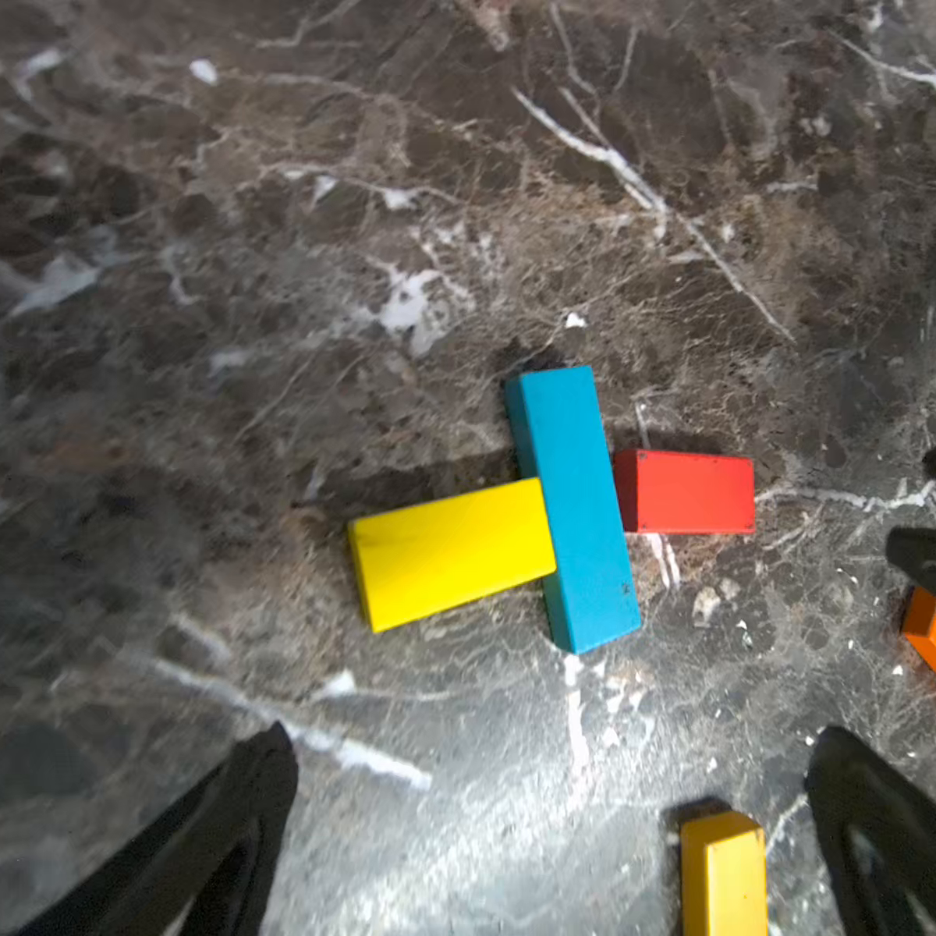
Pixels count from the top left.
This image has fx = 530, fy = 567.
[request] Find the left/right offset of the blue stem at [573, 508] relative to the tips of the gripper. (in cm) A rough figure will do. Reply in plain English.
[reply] The side-to-side move that centers the gripper on the blue stem at [573, 508] is 1cm right.
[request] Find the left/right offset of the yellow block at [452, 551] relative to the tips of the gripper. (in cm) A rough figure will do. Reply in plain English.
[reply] The side-to-side move that centers the gripper on the yellow block at [452, 551] is 3cm left.
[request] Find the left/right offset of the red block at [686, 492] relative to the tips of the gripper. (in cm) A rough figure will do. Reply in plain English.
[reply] The side-to-side move that centers the gripper on the red block at [686, 492] is 6cm right.
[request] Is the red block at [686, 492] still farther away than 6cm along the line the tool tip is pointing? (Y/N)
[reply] Y
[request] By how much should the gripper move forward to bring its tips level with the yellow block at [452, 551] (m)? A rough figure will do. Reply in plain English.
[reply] To be level with the yellow block at [452, 551], the gripper must still advance 0.07m.
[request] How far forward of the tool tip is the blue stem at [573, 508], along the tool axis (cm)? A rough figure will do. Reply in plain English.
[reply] The fingertips would draw level with the blue stem at [573, 508] after a forward move of 9cm.
